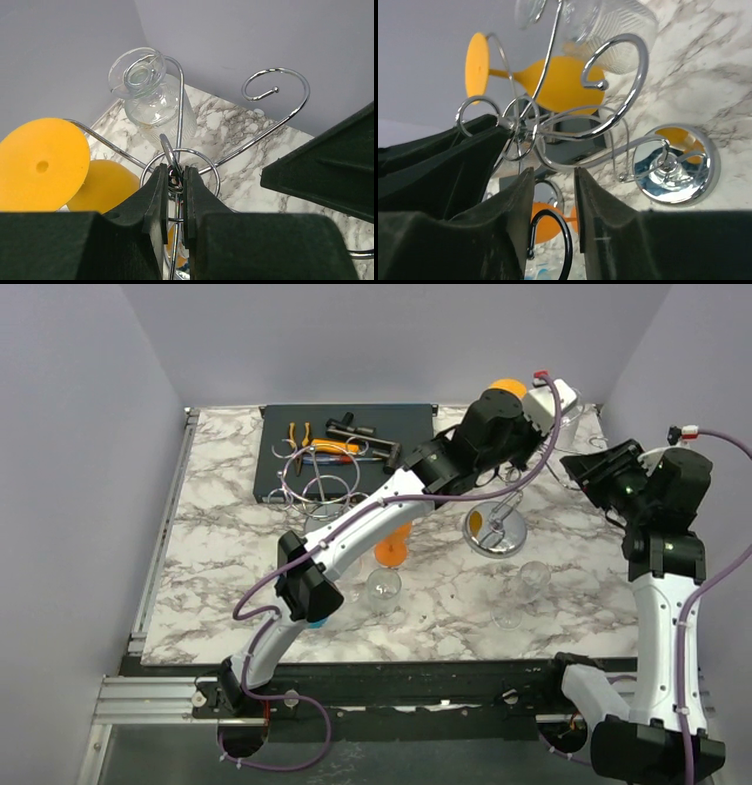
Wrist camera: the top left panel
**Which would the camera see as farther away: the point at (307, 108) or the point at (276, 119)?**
the point at (276, 119)

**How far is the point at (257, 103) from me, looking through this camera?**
about 602mm

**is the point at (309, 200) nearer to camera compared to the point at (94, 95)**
yes

